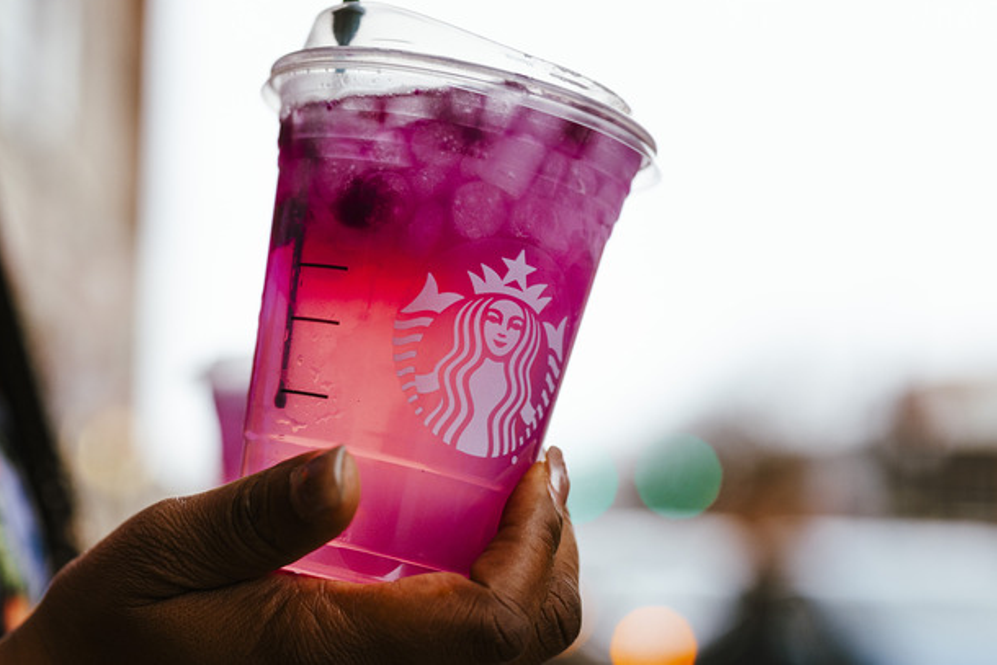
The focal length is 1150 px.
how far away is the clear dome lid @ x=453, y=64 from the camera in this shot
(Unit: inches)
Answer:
Roughly 11.2 in from the viewpoint.
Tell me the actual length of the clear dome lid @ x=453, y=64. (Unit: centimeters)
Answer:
Estimated 9.0 cm.
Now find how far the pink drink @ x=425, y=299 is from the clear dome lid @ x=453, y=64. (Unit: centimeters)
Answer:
They're about 6.0 cm apart.
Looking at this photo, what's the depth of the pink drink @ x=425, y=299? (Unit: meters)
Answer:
The depth is 0.272 m.
